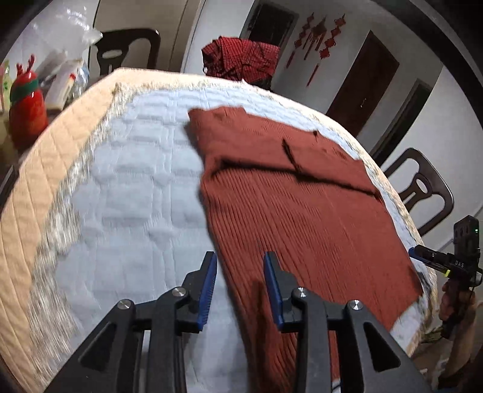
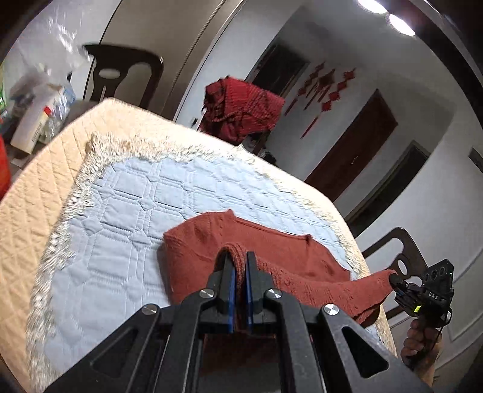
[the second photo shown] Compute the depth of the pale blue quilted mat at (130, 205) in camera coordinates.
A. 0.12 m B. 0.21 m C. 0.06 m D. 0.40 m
B.
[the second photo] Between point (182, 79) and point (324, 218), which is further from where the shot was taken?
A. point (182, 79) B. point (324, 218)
A.
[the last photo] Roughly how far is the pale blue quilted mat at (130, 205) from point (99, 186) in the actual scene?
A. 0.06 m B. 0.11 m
A.
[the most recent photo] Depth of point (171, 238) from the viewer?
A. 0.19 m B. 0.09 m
A.
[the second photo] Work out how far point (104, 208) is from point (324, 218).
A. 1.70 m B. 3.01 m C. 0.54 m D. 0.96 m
C.
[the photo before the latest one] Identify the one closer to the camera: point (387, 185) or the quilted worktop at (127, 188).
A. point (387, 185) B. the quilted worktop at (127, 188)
B.
